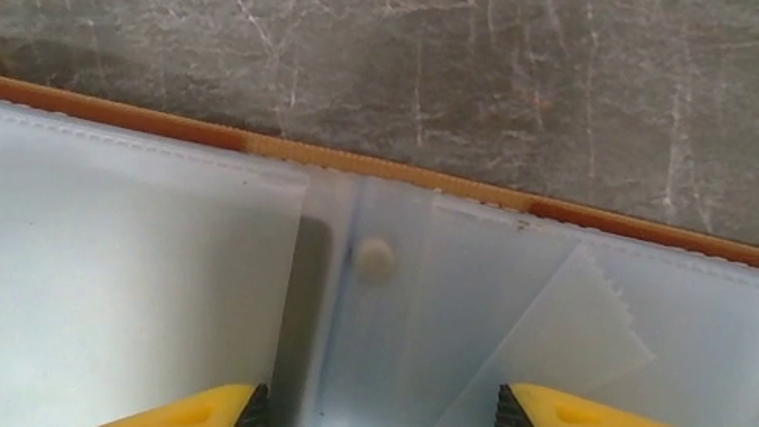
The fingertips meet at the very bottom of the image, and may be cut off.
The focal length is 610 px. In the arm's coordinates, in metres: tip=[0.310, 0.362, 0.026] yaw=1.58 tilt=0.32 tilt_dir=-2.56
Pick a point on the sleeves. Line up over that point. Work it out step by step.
Sleeves: at (94, 281)
Spot straight below the gripper: (387, 396)
Error right in the picture ≈ -0.048 m
Error up in the picture ≈ 0.017 m
Picture right, in the arm's axes = (cos(yaw), sin(yaw)) = (cos(1.58), sin(1.58)) = (-0.009, 1.000)
Picture up, in the arm's axes = (-sin(yaw), cos(yaw)) = (-1.000, -0.009)
Move = error right · picture right + error up · picture up = -0.048 · (-0.009, 1.000) + 0.017 · (-1.000, -0.009) = (-0.017, -0.048) m
Goal = tip + move = (0.310, 0.362) + (-0.017, -0.048) = (0.293, 0.314) m
Distance to move = √((-0.017)² + (-0.048)²) = 0.051 m
Lined up before the move (within 0.02 m)? 0.051 ≥ 0.02, so no
